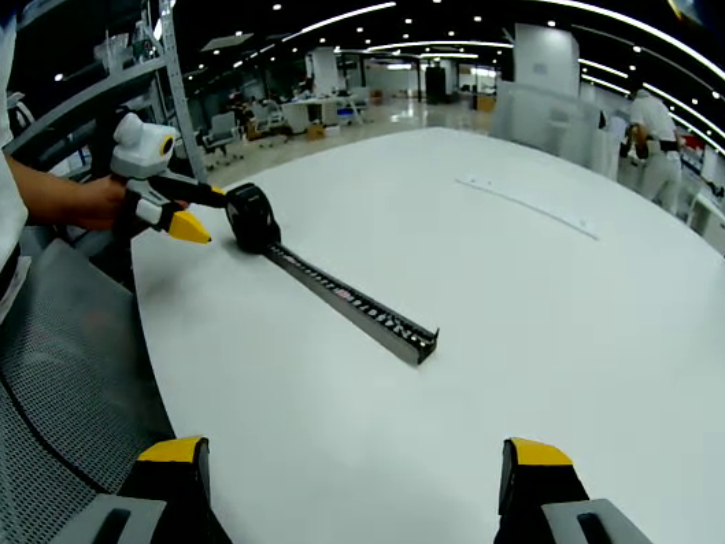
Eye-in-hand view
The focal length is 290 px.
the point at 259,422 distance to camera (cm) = 18.0
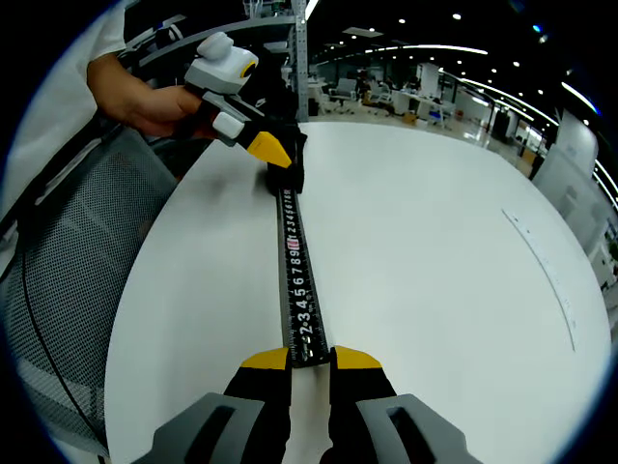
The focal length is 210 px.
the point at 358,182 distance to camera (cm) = 28.9
